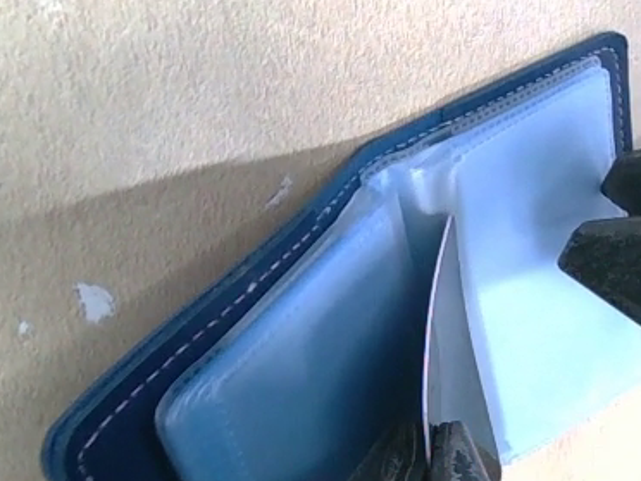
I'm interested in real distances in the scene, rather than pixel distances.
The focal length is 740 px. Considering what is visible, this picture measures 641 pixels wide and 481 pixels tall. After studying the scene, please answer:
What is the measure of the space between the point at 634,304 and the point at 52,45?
115 mm

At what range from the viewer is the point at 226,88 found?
13.1 cm

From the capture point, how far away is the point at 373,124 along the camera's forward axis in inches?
5.80

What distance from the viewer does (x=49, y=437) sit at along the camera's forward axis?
0.128m

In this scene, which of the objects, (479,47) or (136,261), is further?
(479,47)

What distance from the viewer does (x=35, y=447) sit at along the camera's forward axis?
13.0cm

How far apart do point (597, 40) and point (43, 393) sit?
13.8 centimetres

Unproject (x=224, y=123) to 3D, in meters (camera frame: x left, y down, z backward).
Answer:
(0.015, -0.019, -0.132)

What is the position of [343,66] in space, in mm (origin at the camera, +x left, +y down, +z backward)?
(-5, -31, -141)

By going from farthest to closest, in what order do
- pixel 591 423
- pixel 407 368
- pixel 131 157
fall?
1. pixel 591 423
2. pixel 407 368
3. pixel 131 157

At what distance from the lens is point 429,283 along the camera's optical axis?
15.3cm

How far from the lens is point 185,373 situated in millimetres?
123

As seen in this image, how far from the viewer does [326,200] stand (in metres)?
0.143

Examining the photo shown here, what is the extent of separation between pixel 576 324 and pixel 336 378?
0.268 feet

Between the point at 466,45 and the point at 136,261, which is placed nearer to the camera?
the point at 136,261

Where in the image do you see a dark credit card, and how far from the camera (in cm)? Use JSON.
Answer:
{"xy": [440, 333], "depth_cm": 15.5}

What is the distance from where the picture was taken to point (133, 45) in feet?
0.399
